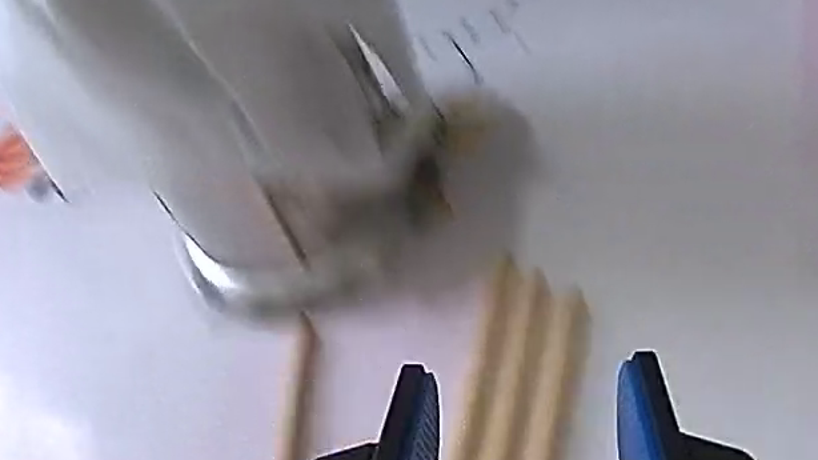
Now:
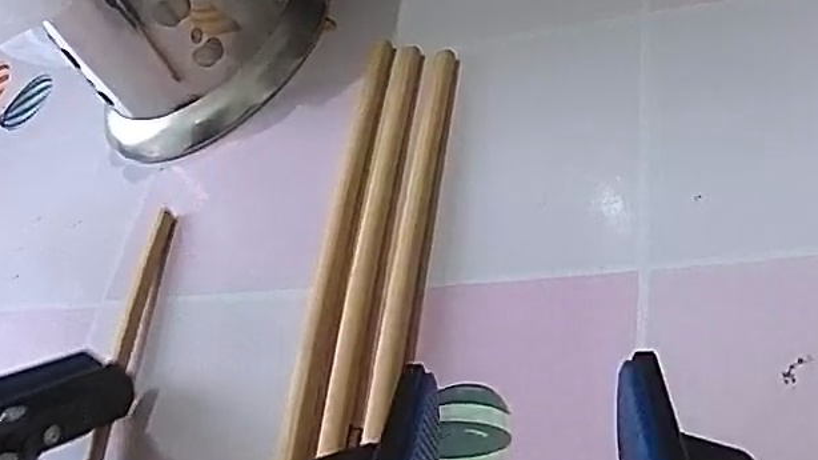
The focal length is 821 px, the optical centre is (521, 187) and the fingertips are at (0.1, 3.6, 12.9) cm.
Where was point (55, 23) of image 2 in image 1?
[152, 172]
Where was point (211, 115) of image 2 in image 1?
[316, 286]
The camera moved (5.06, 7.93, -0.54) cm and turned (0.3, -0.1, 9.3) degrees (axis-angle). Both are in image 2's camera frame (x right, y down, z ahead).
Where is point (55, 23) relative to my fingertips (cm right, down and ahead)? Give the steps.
Same point in image 1: (152, 172)
Lens distortion: too large to triangulate
Estimated depth ≈ 27.2 cm
Right of the camera ≈ -17.7 cm
Down from the camera ≈ -6.2 cm
Offset = (right, down, depth) - fingertips = (-17.7, -6.2, 27.2) - (0.1, 3.6, 12.9) = (-17.8, -9.8, 14.3) cm
Between the fingers? no
